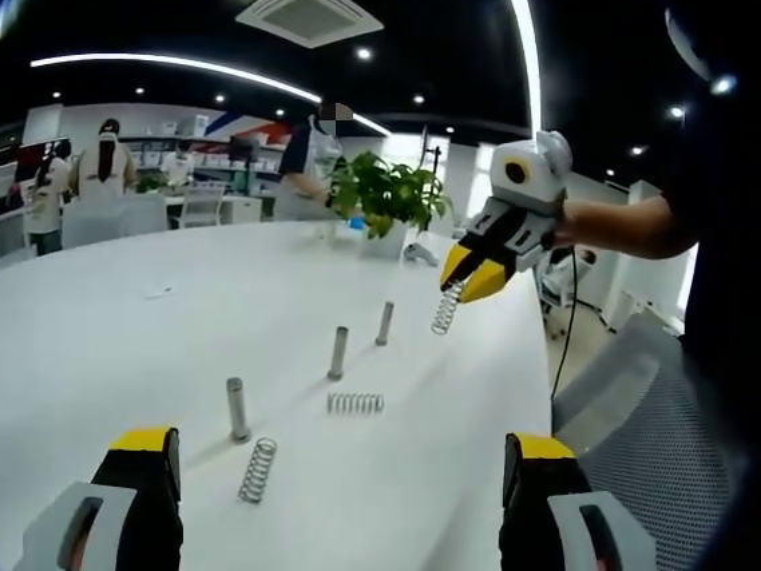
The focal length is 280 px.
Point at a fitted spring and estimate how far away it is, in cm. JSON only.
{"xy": [444, 313], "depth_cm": 23.9}
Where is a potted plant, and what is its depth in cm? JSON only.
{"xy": [397, 195], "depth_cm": 79.2}
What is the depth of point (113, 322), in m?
0.296
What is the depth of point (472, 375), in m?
0.325
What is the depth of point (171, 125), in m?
3.539
